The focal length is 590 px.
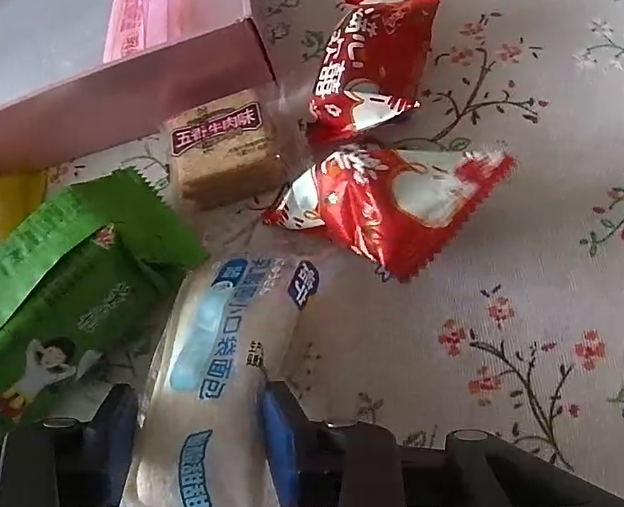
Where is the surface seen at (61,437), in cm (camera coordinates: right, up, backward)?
(-4.0, -3.0, -8.7)

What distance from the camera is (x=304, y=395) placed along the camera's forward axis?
0.184 metres

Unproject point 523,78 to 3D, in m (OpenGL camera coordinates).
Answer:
(0.084, 0.066, -0.214)

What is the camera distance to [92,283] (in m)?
0.181

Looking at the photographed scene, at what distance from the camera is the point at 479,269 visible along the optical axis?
0.620 feet

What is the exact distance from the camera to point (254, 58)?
0.215 metres

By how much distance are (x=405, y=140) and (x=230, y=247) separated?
7.5 centimetres

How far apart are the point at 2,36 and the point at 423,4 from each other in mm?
250

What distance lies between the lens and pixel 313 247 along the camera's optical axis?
205mm

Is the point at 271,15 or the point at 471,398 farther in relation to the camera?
the point at 271,15

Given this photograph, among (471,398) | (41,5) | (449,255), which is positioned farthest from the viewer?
(41,5)

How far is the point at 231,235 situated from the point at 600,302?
0.130 m

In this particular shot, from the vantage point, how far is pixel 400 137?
21.6 cm

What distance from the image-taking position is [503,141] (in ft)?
0.675

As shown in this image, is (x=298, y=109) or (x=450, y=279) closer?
(x=450, y=279)

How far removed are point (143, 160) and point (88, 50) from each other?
8.8cm

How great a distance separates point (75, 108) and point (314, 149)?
9.6 cm

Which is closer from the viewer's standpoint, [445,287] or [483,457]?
[483,457]

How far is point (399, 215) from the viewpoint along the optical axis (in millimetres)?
163

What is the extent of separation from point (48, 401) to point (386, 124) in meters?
0.158

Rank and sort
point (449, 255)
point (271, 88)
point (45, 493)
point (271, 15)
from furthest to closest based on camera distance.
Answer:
point (271, 15)
point (271, 88)
point (449, 255)
point (45, 493)

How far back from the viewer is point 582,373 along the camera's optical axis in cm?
16.8

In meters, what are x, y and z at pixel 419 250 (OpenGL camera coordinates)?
(0.029, 0.001, -0.159)
